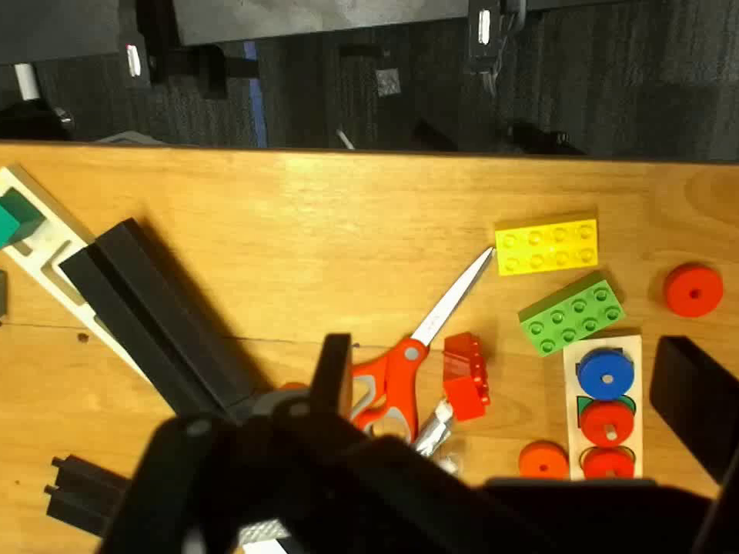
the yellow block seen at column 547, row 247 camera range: 36 cm
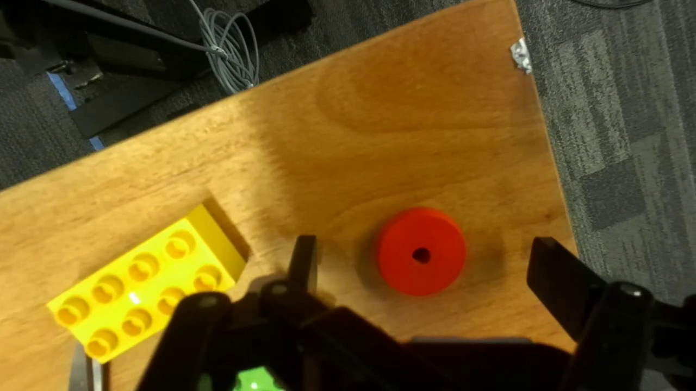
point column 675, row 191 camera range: 111 cm
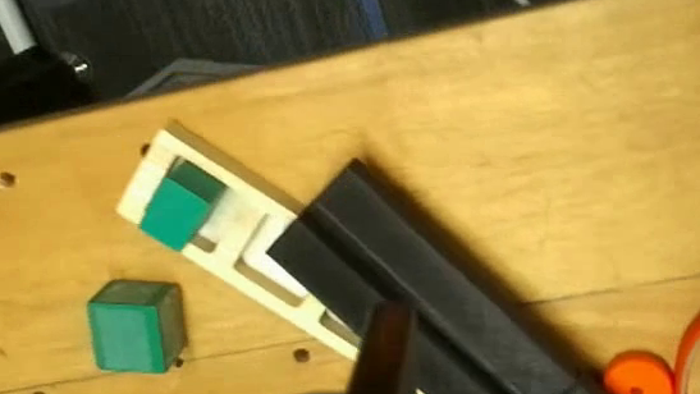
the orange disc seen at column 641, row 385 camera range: 48 cm
